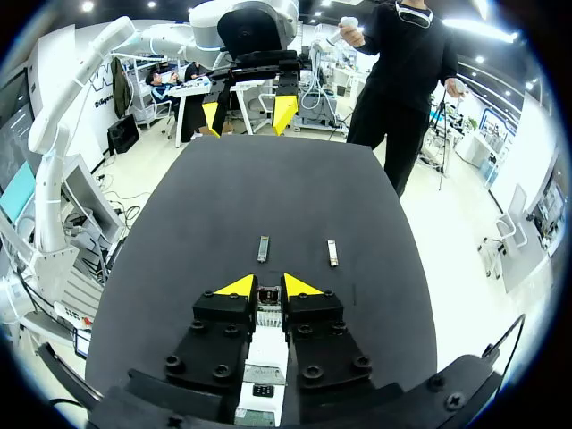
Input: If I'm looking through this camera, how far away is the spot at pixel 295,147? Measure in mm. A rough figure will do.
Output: 586 millimeters
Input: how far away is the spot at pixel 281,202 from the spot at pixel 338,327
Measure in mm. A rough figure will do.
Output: 365 millimeters
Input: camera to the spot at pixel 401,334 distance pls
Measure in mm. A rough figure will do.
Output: 216 millimeters
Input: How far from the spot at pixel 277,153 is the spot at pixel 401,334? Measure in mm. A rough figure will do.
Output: 558 millimeters
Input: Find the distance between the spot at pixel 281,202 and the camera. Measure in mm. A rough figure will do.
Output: 425 millimeters
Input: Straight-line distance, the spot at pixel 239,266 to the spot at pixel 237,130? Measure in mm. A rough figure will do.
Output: 2363 millimeters
